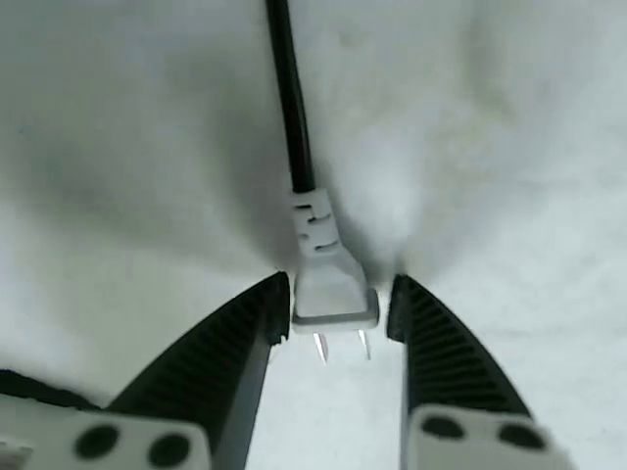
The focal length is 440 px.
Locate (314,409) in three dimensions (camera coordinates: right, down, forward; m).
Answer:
(0.002, 0.064, 0.158)

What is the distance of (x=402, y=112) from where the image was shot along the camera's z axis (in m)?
0.10

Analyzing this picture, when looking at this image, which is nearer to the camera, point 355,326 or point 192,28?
point 192,28

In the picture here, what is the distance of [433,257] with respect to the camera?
0.12 metres

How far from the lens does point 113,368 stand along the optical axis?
0.16 meters

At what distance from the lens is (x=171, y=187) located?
0.383 ft

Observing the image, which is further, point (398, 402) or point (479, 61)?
point (398, 402)

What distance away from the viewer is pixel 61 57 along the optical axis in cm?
10.1

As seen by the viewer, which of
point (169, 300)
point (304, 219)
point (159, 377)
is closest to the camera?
point (159, 377)

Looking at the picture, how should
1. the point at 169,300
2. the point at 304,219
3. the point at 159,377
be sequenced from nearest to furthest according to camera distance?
the point at 159,377
the point at 304,219
the point at 169,300

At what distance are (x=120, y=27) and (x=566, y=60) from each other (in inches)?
3.72

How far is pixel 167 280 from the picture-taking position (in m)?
0.13

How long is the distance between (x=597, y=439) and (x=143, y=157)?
0.17 m

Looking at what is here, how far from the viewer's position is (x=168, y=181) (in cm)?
11.6

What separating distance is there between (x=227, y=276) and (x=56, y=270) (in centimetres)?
5.2

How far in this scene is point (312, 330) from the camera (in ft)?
0.41

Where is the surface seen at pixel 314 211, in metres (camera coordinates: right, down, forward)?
(0.002, -0.004, 0.113)

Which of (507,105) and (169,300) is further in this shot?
(169,300)

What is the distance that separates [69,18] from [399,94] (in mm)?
74

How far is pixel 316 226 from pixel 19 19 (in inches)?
3.22

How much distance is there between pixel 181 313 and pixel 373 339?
0.06 meters

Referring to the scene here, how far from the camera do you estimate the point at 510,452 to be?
2.74 inches

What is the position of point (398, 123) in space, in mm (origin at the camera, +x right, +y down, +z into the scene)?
(21, -24, 103)
